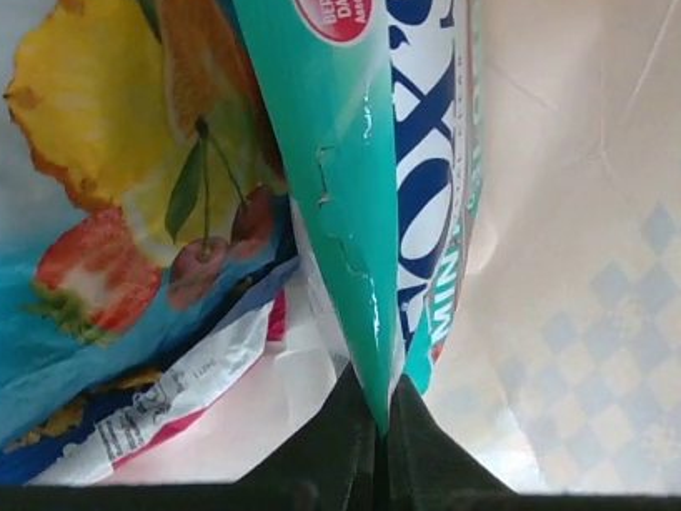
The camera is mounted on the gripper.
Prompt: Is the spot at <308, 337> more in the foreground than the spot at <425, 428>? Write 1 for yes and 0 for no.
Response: 0

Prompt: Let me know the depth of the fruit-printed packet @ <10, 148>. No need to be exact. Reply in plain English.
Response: The camera sees the fruit-printed packet @ <10, 148> at a depth of 12 centimeters.

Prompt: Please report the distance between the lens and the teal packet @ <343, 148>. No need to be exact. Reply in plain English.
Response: From the lens, the teal packet @ <343, 148> is about 11 centimeters away.

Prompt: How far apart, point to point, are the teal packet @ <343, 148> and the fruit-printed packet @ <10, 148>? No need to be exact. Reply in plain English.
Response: From the teal packet @ <343, 148> to the fruit-printed packet @ <10, 148> it is 6 centimeters.

